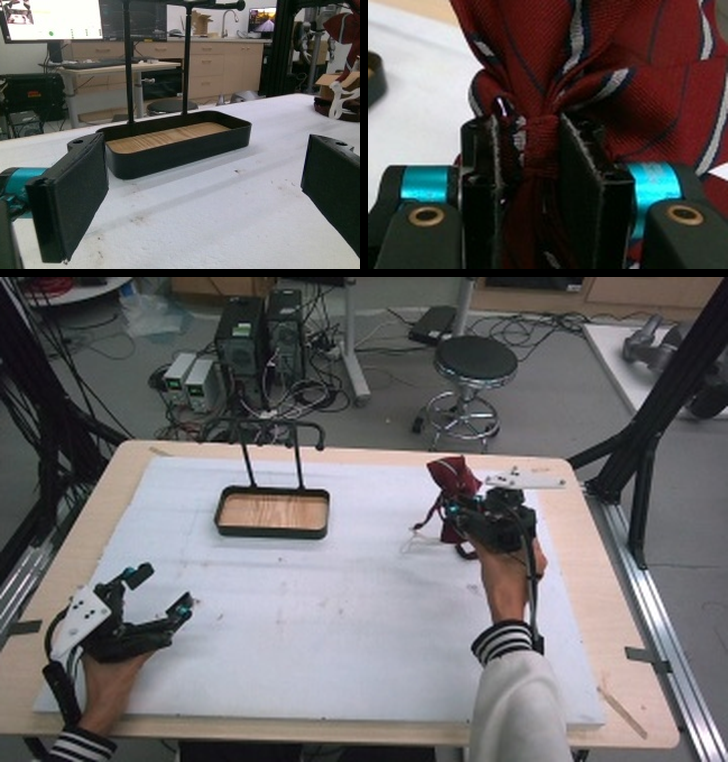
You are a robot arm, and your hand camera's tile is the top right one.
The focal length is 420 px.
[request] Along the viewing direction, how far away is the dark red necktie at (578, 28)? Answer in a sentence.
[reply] The depth is 4.1 inches.
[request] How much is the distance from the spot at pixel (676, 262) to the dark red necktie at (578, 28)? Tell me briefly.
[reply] ~2.4 inches
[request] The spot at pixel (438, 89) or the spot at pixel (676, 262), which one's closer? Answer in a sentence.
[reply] It looks like the spot at pixel (676, 262) is nearer.
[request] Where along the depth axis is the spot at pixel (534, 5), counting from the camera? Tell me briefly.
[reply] Maybe 3.8 inches.
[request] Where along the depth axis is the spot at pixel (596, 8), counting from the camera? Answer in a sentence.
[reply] I'd estimate 4.0 inches.
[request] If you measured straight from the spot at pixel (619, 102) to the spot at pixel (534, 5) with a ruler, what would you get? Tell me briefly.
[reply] Just about 1.5 inches.
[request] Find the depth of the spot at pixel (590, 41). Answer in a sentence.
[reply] The spot at pixel (590, 41) sits about 4.2 inches away.
